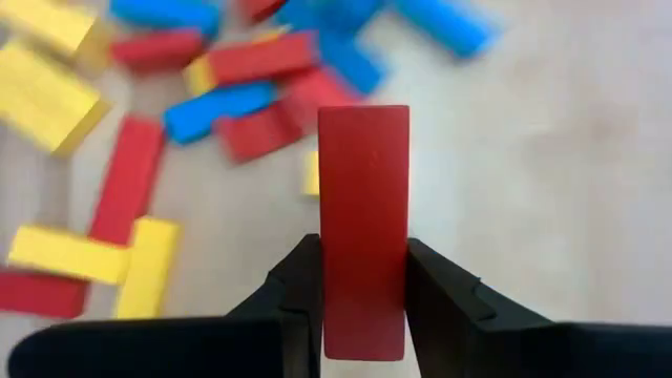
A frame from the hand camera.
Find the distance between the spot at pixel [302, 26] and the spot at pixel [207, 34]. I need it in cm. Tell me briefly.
Looks like 7.0 cm.
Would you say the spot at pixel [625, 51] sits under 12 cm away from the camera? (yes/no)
no
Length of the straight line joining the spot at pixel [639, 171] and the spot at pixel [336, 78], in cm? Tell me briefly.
Somewhere around 24.9 cm.
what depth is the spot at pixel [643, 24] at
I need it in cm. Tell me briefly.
Estimated at 27.4 cm.
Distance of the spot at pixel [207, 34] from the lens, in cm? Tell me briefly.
The spot at pixel [207, 34] sits about 24.6 cm away.
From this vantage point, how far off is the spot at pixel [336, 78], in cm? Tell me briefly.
Somewhere near 24.6 cm.
